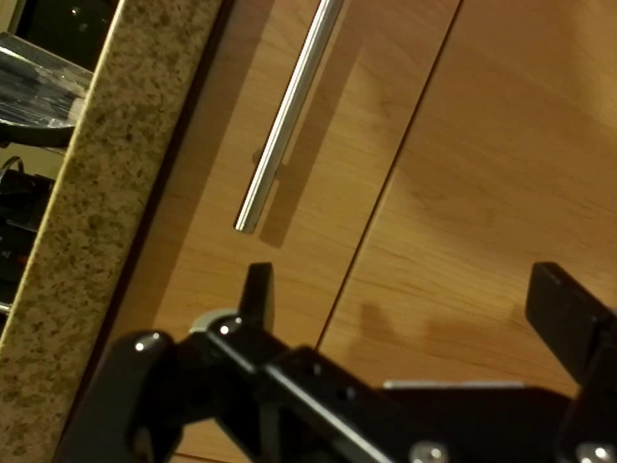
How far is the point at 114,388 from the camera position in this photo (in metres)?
0.093

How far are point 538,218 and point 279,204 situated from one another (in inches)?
7.28

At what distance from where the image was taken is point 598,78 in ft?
1.053

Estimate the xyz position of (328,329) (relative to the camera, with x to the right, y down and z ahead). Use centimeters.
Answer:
(1.3, 6.3, 30.1)

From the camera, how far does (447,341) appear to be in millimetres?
326

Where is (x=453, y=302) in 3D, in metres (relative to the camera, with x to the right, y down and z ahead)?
(0.100, 0.049, 0.322)

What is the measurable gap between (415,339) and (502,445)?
0.244m

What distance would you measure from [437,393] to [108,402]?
0.064m

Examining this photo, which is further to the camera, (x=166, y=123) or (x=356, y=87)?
(x=356, y=87)

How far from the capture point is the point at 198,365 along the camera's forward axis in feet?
0.364

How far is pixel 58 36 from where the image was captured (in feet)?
12.981

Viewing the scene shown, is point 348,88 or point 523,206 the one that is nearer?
point 348,88

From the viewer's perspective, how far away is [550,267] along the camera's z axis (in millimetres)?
150

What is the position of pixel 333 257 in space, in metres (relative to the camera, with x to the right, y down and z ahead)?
(0.016, 0.016, 0.293)

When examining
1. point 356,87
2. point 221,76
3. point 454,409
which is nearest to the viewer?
point 454,409

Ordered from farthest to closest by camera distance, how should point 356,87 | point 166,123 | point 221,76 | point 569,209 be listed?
1. point 569,209
2. point 356,87
3. point 221,76
4. point 166,123

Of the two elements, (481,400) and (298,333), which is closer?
(481,400)

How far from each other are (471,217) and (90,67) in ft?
14.619

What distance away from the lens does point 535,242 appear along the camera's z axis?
0.331m

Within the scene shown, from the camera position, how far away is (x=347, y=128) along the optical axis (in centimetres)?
28.1

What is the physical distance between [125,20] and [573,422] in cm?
22.3

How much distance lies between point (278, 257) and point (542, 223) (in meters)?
0.190

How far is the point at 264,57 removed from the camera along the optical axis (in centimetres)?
26.2
